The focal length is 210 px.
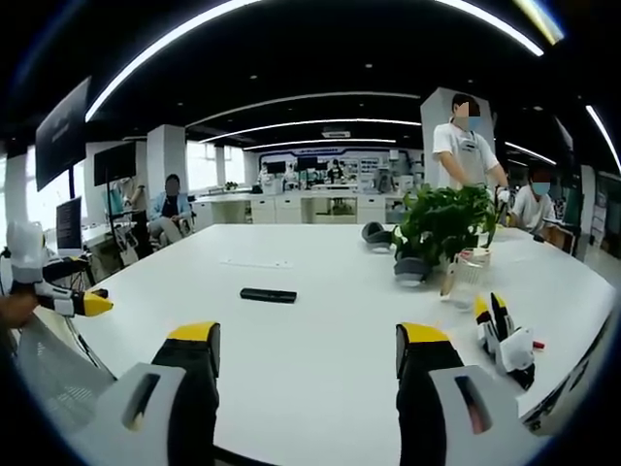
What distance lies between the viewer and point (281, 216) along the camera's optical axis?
277.8 cm

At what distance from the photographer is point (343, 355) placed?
0.308 metres

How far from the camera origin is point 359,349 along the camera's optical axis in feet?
1.041

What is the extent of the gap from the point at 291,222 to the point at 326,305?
2347 millimetres

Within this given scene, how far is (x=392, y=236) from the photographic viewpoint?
69.1 cm

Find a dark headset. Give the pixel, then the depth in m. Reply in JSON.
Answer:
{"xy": [375, 234], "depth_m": 0.771}

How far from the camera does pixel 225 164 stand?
5.275 meters

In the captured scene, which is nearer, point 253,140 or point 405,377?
point 405,377

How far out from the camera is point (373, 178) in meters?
3.066

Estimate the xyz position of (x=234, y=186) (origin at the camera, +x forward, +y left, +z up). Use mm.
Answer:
(4924, 1907, 1218)

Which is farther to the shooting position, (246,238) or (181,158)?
(181,158)

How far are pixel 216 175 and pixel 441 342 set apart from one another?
20.043 feet

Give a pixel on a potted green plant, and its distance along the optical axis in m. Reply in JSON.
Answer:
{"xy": [441, 228], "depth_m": 0.479}

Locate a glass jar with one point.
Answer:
(463, 277)

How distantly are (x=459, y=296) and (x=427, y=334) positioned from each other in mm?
420

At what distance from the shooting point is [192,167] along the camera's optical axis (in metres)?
4.453

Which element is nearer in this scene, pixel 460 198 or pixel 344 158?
pixel 460 198

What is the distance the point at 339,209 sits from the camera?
3961 mm

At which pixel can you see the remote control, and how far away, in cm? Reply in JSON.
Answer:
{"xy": [268, 294], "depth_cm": 50.3}

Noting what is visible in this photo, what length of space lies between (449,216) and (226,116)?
4.709 metres

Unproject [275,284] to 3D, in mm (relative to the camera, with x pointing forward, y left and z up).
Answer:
(563, 95, -143)
